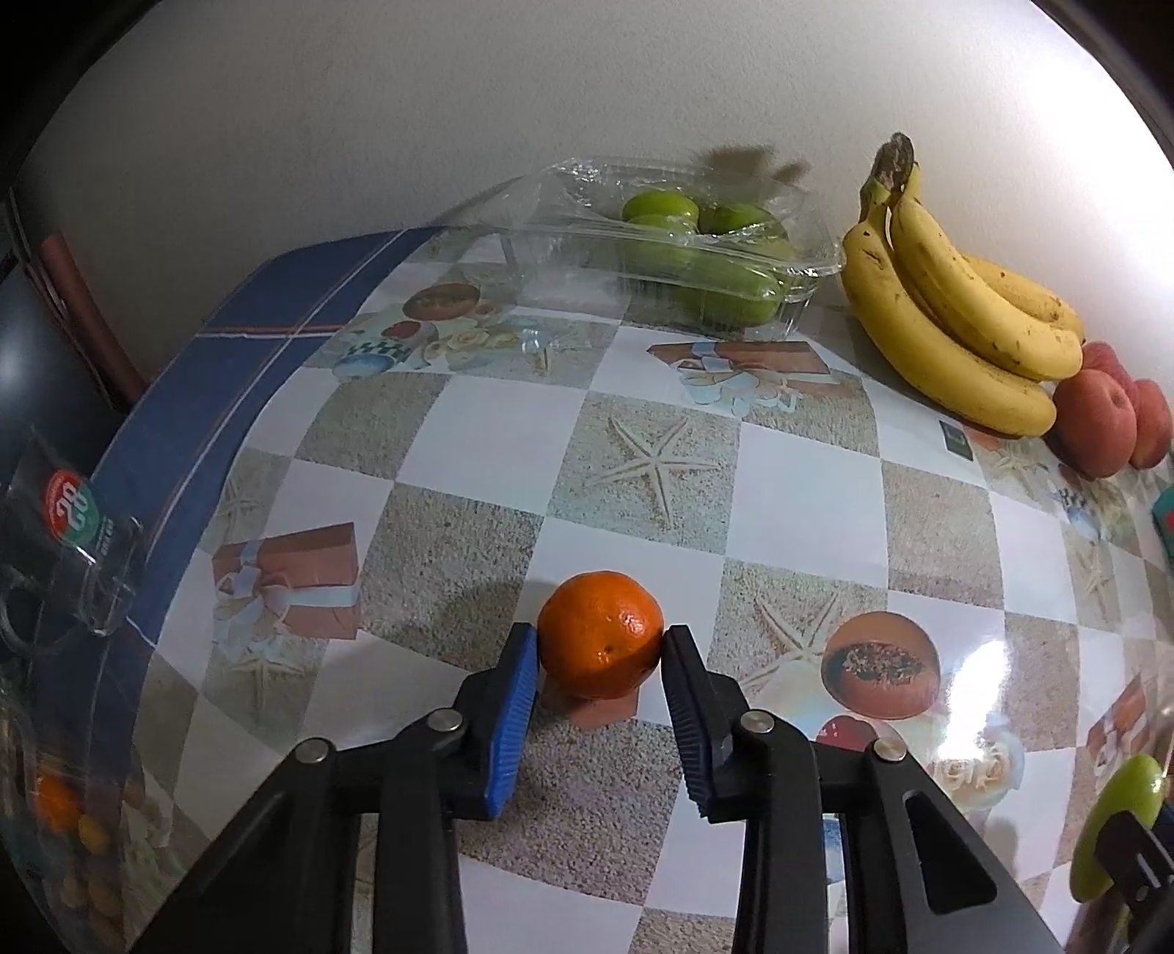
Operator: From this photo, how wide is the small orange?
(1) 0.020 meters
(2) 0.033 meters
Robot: 2
